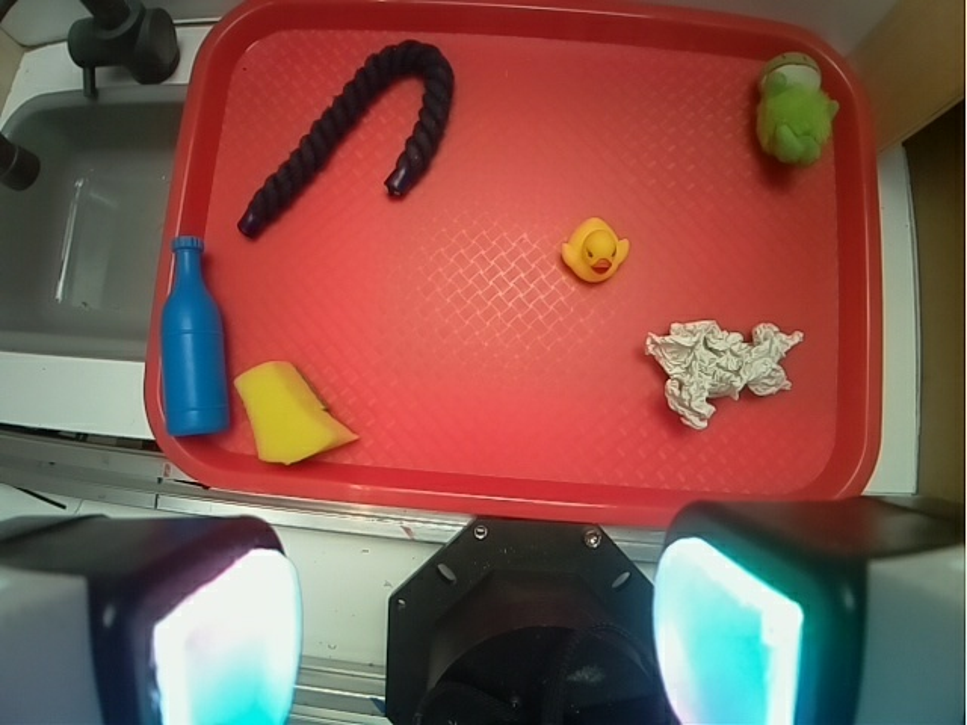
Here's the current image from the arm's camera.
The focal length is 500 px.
- The length of the bottle at x=191, y=346 is what?
- 11.1 cm
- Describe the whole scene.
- A red tray with rounded corners holds a dark twisted rope-like piece, a blue bottle, a yellow spongy piece, a small yellow duck, a crumpled white item and a green toy. A grey sink with a dark tap is to the left, and a wooden surface is to the right. Dark gripper parts with glowing pale lights show at the bottom edge.
- I'd like to know the width of the bottle at x=191, y=346.
- 3.2 cm
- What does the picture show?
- A red tray beside a small grey sink holds a few scattered objects, including a rubber duck, a blue bottle and a dark twisted rope-like piece.
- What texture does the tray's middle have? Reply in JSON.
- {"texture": "woven basket-like pattern"}
- How far away does the bottle at x=191, y=346 sit from the point where this was shot?
- 26.6 cm
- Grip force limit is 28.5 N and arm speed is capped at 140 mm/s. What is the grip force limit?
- The grip force limit is 28.5 N.
